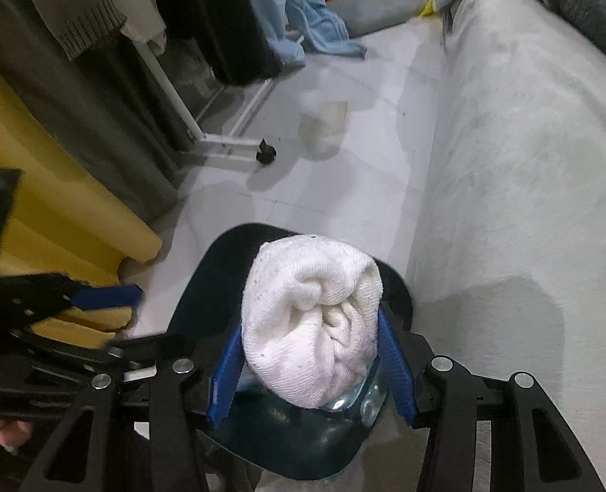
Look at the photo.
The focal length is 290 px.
point (460,168) z distance from camera: 19.1 cm
depth at the rolled white cloth wad at (312,315): 10.1 cm
point (217,159) range from camera: 75.3 cm
viewer distance to point (307,206): 63.1 cm
